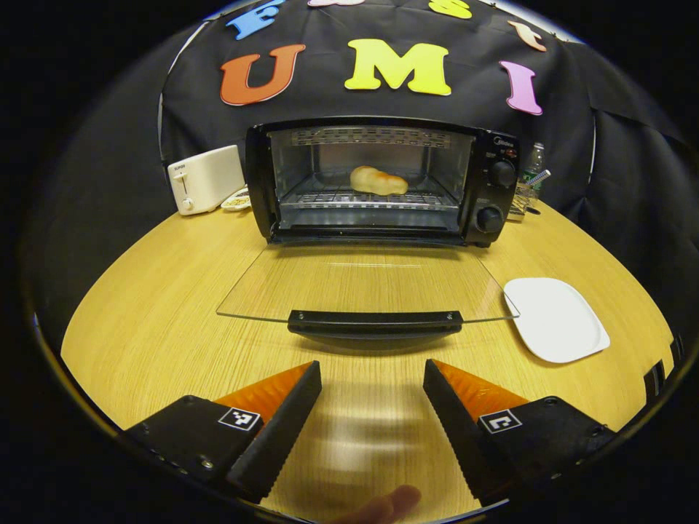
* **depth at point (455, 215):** 296 mm
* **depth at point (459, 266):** 263 mm
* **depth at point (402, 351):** 175 mm
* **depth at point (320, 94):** 513 mm
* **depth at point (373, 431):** 118 mm
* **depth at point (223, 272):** 274 mm
